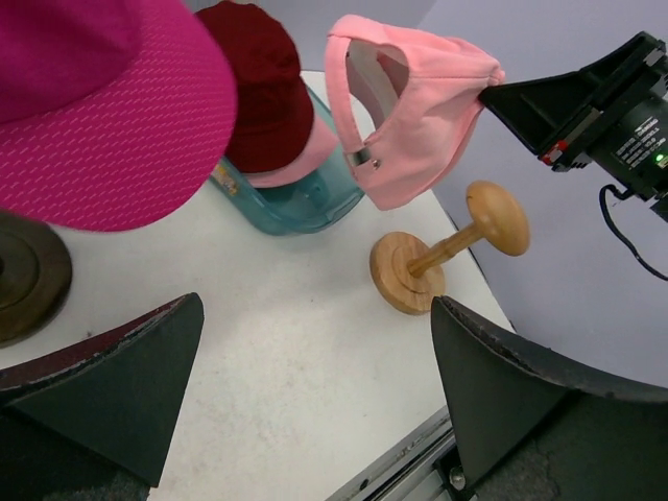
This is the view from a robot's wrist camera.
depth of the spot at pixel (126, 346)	4 inches
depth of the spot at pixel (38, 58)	6 inches
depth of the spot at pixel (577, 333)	31 inches
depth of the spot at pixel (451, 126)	14 inches
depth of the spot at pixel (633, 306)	28 inches
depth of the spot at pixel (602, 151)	12 inches
